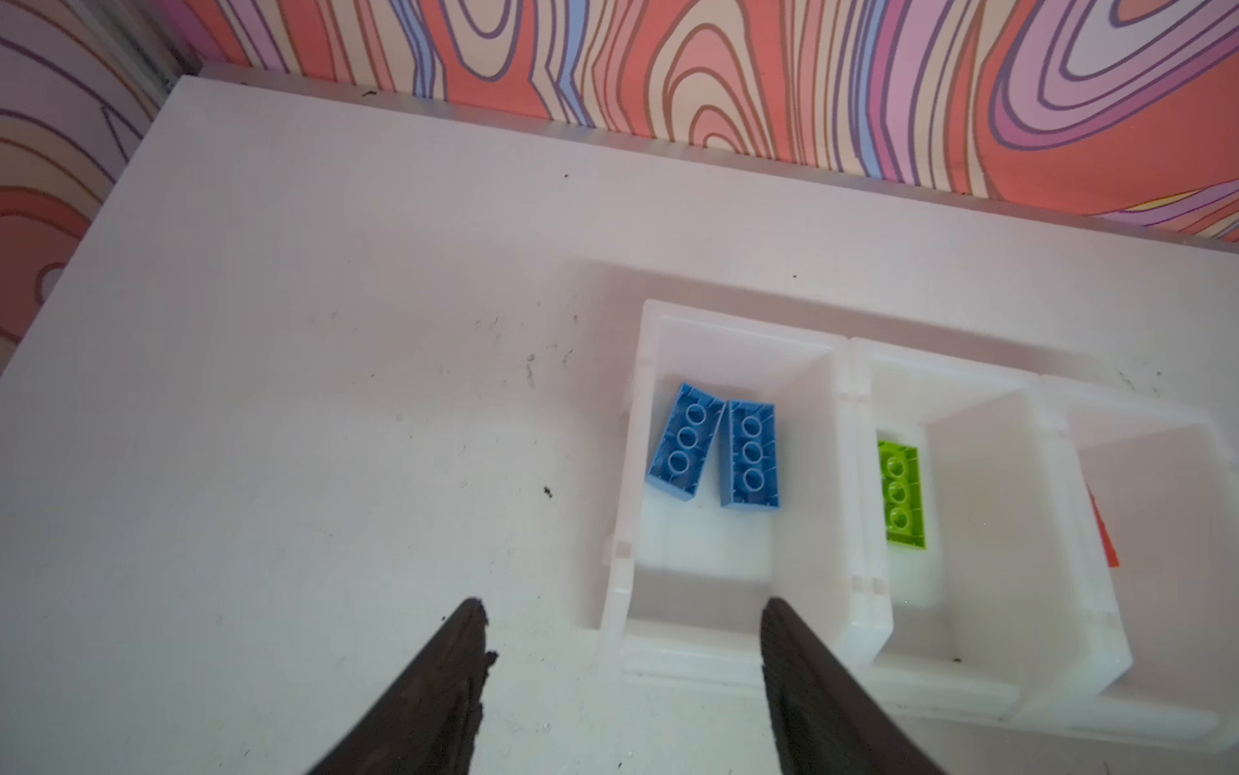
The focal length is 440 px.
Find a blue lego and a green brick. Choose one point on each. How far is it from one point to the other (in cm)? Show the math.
Blue lego: pixel (690, 429), depth ~ 27.5 cm
Green brick: pixel (901, 469), depth ~ 29.7 cm
Gap in the image plane ~ 15.0 cm
Depth gap = 29.7 - 27.5 = 2.2 cm
Total distance = sqrt(gap in the image plane**2 + depth gap**2) = sqrt(15.0**2 + 2.2**2) = 15.2 cm
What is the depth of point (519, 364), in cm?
30.3
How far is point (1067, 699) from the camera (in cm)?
22.0
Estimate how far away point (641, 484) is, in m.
0.209
